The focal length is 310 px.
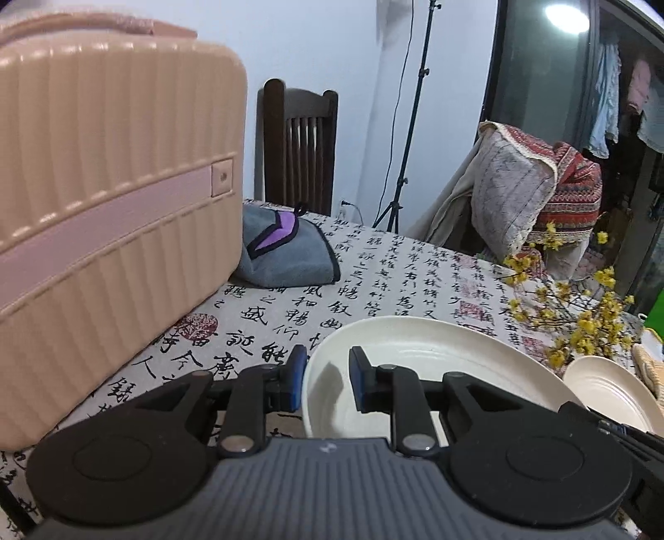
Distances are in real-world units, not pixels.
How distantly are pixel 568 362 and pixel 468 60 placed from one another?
1.65m

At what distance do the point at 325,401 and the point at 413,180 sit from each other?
5.243ft

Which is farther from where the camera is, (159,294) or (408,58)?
(408,58)

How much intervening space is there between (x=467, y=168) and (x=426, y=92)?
0.68 m

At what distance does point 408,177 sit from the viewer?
1558mm

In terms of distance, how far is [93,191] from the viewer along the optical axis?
136 millimetres

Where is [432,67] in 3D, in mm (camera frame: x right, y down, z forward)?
(529, -1073, 1263)

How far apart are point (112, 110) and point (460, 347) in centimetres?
28.3

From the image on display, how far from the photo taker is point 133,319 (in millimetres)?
199

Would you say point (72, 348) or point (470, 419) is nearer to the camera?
point (470, 419)

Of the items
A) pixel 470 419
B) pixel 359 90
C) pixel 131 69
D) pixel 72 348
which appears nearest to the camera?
pixel 470 419

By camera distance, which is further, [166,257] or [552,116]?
[552,116]

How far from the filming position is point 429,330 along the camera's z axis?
21.6cm

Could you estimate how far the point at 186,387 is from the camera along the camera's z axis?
0.273 feet

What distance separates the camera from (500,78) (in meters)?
1.31

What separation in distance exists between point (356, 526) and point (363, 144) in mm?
1733

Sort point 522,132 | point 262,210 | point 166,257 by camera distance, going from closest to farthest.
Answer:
point 166,257, point 262,210, point 522,132

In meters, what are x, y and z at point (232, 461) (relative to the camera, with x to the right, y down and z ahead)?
(-0.020, 0.037, 0.053)

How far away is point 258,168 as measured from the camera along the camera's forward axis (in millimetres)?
640

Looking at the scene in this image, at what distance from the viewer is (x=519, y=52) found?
3.943 ft

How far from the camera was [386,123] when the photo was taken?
148.7cm

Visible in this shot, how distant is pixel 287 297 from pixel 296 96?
541mm

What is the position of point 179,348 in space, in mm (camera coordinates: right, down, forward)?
(-130, 62, 245)
